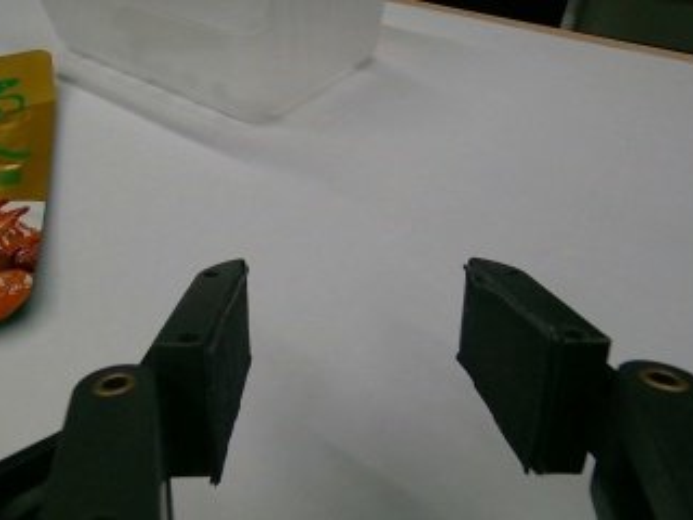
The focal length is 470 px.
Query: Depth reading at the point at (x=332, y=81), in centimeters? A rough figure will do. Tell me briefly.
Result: Looks like 30 cm.
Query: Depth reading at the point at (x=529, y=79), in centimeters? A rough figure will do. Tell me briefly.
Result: Looks like 31 cm.
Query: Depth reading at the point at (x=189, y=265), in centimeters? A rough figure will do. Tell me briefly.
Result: Looks like 19 cm.
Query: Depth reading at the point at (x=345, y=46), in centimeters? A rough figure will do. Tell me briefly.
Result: Looks like 29 cm.
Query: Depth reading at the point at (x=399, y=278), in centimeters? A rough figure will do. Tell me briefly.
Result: Looks like 19 cm.
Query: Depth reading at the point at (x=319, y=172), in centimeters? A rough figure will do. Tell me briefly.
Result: Looks like 23 cm.
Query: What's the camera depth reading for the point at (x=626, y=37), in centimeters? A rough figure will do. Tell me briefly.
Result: Roughly 148 cm from the viewpoint.
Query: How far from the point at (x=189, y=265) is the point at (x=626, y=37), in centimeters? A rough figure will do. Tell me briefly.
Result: The distance is about 172 cm.
